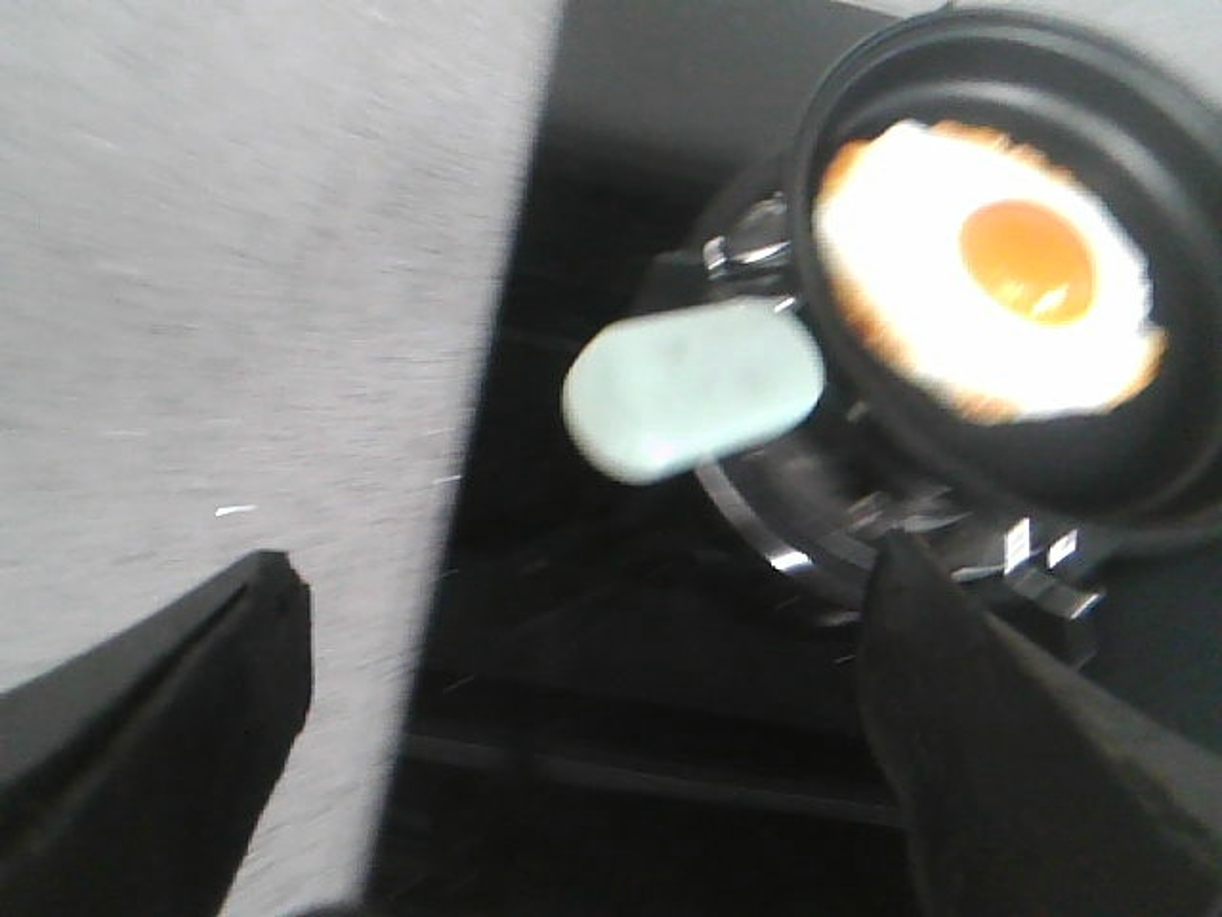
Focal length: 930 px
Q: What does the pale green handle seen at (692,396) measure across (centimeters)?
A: Around 3.5 cm, I'd say.
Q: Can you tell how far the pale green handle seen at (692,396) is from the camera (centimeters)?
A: The camera is 19.2 cm from the pale green handle seen at (692,396).
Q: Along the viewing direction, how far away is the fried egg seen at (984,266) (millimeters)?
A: The fried egg seen at (984,266) sits about 276 mm away.
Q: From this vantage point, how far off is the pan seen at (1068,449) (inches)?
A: The pan seen at (1068,449) sits about 10.5 in away.
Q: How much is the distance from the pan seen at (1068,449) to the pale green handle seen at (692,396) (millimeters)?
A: That's roughly 136 mm.
